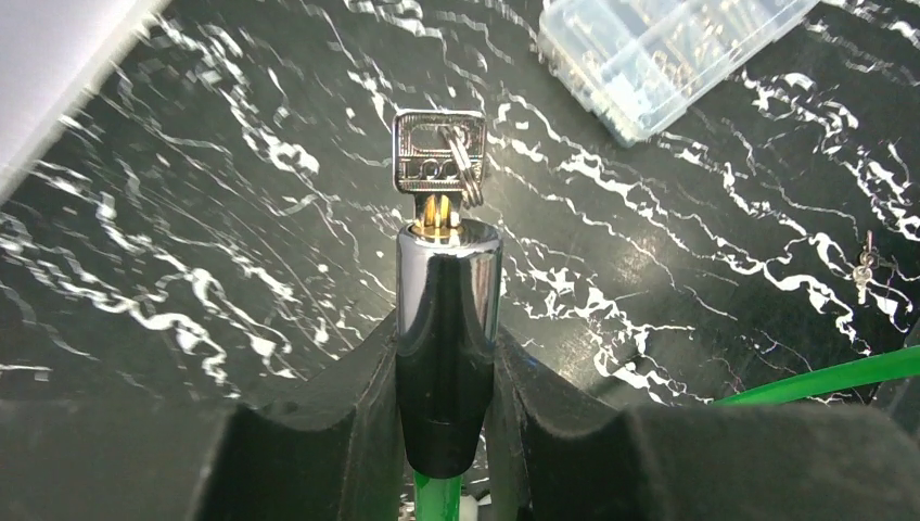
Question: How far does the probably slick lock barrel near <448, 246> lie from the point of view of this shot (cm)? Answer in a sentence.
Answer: In camera coordinates, the probably slick lock barrel near <448, 246> has a depth of 9.0 centimeters.

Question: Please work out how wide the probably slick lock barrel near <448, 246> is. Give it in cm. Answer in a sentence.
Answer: Side to side, the width of the probably slick lock barrel near <448, 246> is about 2.1 centimeters.

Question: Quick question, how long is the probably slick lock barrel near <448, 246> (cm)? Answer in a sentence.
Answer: The estimate for the length of the probably slick lock barrel near <448, 246> is 7.8 centimeters.

